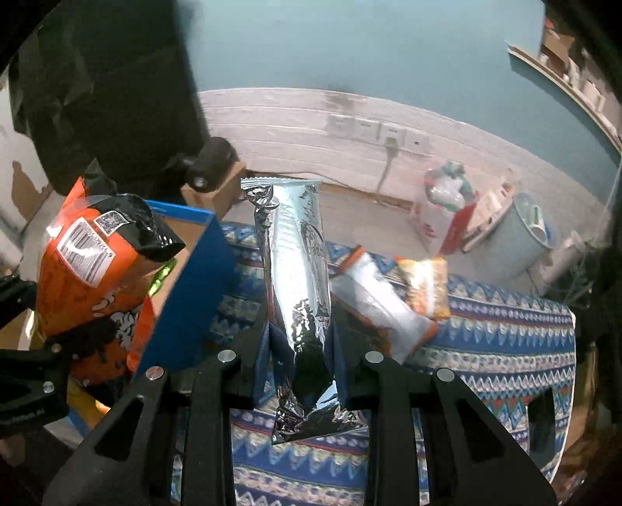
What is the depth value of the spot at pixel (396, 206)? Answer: 881 mm
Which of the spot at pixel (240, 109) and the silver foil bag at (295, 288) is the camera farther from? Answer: The spot at pixel (240, 109)
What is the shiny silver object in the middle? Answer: a foil packet
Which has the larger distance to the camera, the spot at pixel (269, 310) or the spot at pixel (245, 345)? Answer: The spot at pixel (269, 310)
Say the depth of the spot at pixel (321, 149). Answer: 800 mm
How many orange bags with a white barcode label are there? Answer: one
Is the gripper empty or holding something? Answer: holding something
